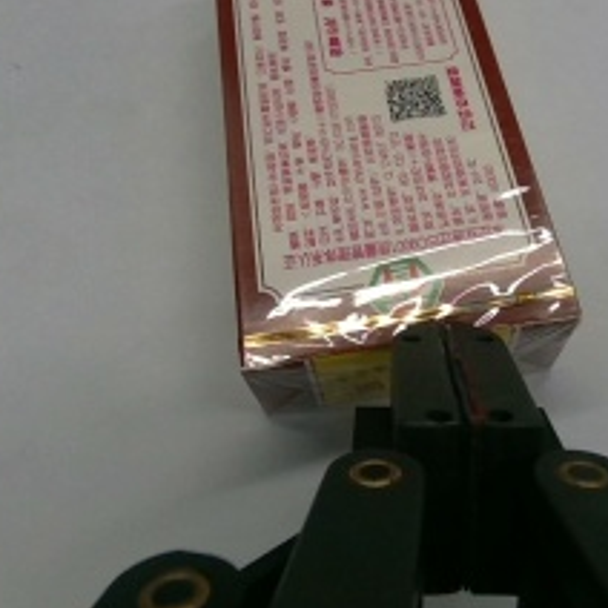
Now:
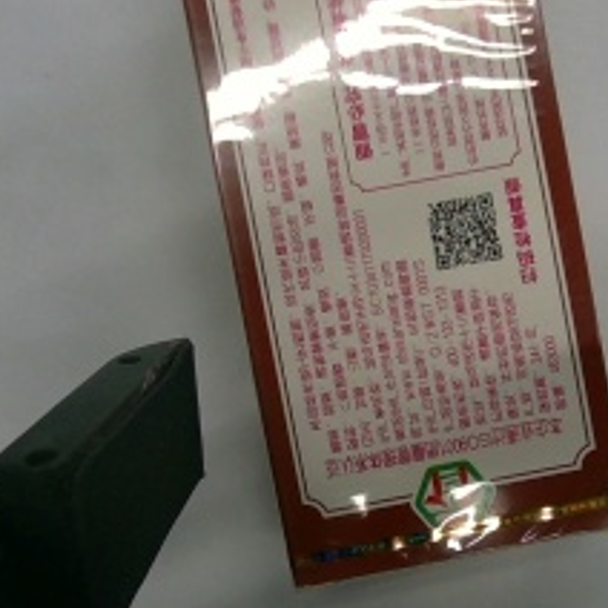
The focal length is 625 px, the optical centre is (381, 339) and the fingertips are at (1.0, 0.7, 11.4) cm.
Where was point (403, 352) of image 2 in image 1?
[360, 175]
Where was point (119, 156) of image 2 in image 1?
[148, 107]
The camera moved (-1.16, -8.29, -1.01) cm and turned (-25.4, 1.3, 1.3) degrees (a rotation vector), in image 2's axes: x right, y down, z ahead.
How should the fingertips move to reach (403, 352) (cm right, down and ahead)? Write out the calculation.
Match in image 1: (360, 175)
Lens distortion: small
Without the rotation = (360, 175) rotated by (25.4, -1.3, -1.3) degrees = (330, -187)
Disparity in y = -187 - 352 = -539 px
Pixels from centre = -187 - 339 = -526 px
Depth = (focal length · move down - pixels from centre · move ahead) / disparity = (625 · (-8.29) - (-526) · (-1.01)) / (-539) = (-5181.25 - 531.26) / (-539) = -5712.51 / (-539) = 10.6 cm
Right of the camera = (x - centre x) · depth / focal length = (403 - 381) · 10.6 / 625 = 0.4 cm
Down from the camera = (y - centre y) · depth / focal length = (352 - 339) · 10.6 / 625 = 0.2 cm
From the fingertips = (right, down, depth) - fingertips = (0.4, 0.2, 10.6) - (1.0, 0.7, 11.4) = (-0.6, -0.5, -0.8) cm
Between the fingers? yes
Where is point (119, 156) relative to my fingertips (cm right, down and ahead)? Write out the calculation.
Match in image 1: (148, 107)
Lens distortion: small
Without the rotation = (148, 107) rotated by (25.4, -1.3, -1.3) degrees = (37, -300)
Disparity in y = -300 - 156 = -456 px
Pixels from centre = -300 - 339 = -639 px
Depth = (focal length · move down - pixels from centre · move ahead) / disparity = (625 · (-8.29) - (-639) · (-1.01)) / (-456) = (-5181.25 - 645.39) / (-456) = -5826.64 / (-456) = 12.8 cm
Right of the camera = (x - centre x) · depth / focal length = (119 - 381) · 12.8 / 625 = -5.4 cm
Down from the camera = (y - centre y) · depth / focal length = (156 - 339) · 12.8 / 625 = -3.7 cm
From the fingertips = (right, down, depth) - fingertips = (-5.4, -3.7, 12.8) - (1.0, 0.7, 11.4) = (-6.4, -4.4, 1.4) cm
Between the fingers? no
